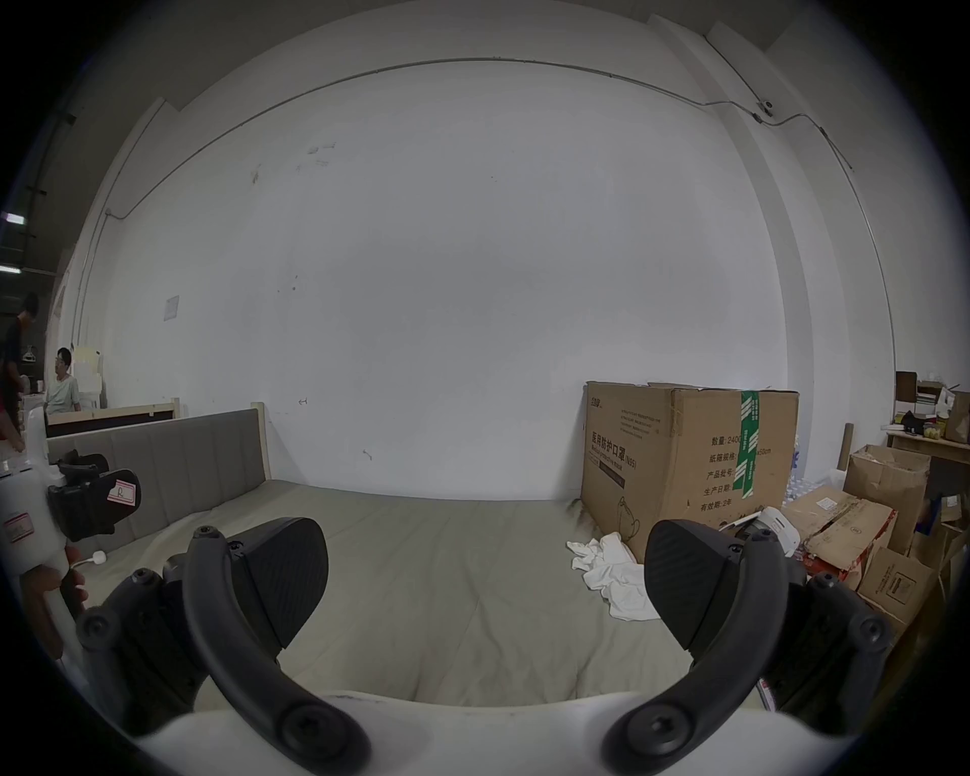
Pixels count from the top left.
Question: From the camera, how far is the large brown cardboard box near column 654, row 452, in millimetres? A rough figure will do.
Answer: about 596 millimeters

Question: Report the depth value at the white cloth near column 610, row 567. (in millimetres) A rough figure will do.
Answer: about 583 millimeters

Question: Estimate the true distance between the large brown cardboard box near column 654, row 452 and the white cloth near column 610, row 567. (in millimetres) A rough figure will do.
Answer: about 307 millimeters

